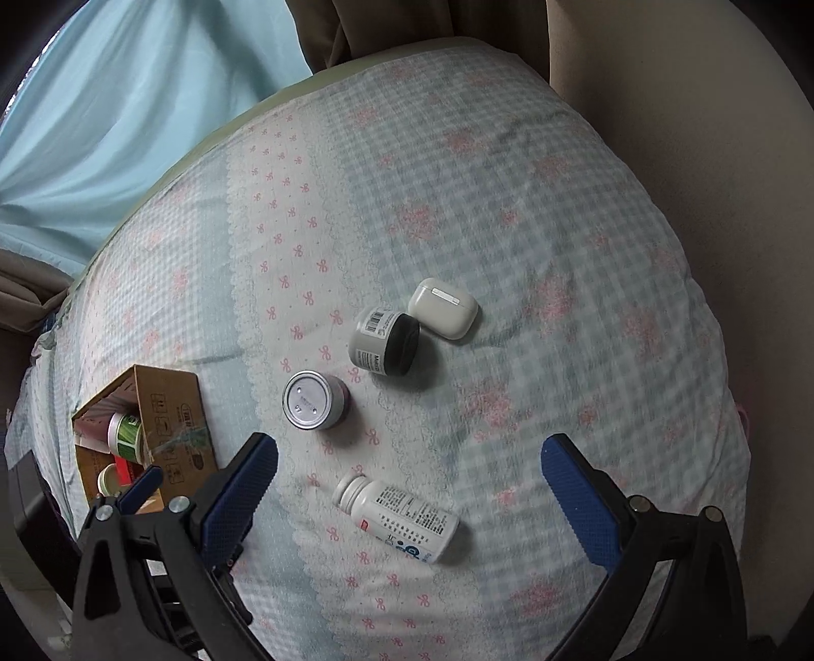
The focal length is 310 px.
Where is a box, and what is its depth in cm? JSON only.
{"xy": [172, 407], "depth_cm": 27.4}
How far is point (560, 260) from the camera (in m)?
0.258
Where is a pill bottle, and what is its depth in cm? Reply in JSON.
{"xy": [396, 516], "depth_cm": 22.2}
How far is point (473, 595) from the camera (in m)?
0.223
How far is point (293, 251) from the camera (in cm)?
32.3
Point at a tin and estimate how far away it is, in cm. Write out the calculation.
Pixel: (312, 399)
Edge pixels: (316, 371), (316, 430)
Size in pixels = 430 - 371 = 59 px
Real size: about 5.1 cm
Distance from the camera = focal length * real size / size in pixels = 310 * 5.1 / 59 = 26.8 cm
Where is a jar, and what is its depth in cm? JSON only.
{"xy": [383, 343], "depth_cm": 23.8}
